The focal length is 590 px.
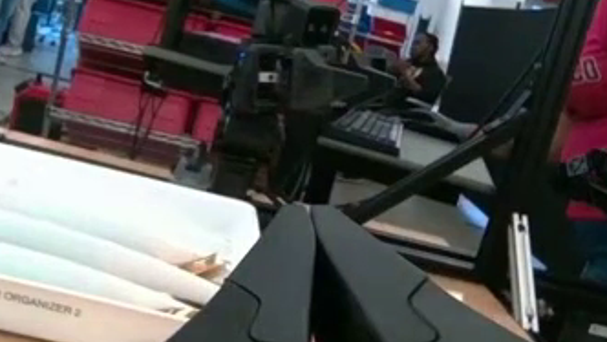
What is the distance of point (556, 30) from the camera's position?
2.469 ft

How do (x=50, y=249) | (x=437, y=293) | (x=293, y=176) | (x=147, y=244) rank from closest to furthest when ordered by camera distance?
1. (x=437, y=293)
2. (x=50, y=249)
3. (x=147, y=244)
4. (x=293, y=176)

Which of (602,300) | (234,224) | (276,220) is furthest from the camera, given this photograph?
(602,300)

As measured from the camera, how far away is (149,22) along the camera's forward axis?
2.512 meters

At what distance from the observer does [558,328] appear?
84.0 centimetres

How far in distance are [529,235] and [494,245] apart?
2.22 inches

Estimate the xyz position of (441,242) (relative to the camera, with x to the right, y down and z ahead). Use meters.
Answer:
(0.202, 0.104, 0.907)

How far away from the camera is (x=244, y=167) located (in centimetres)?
76.2

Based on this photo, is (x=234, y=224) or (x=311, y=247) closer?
(x=311, y=247)

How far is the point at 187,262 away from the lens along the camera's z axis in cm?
57.4

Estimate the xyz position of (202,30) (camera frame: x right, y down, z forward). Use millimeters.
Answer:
(-252, -349, 1435)

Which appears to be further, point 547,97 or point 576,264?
point 576,264

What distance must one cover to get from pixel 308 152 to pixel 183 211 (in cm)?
56.6

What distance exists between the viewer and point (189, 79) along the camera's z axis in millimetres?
1274

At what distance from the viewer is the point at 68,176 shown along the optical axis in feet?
2.141

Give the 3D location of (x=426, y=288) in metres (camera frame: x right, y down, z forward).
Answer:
(0.015, 0.014, 0.075)

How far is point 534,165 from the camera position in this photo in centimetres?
78.3

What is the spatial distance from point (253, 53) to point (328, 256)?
506 millimetres

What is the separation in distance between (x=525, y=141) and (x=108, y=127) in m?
2.131

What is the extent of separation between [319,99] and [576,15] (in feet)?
1.238

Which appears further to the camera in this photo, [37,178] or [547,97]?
[547,97]

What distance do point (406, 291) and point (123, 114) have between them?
2.636 metres

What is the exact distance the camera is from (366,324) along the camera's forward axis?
0.227 feet
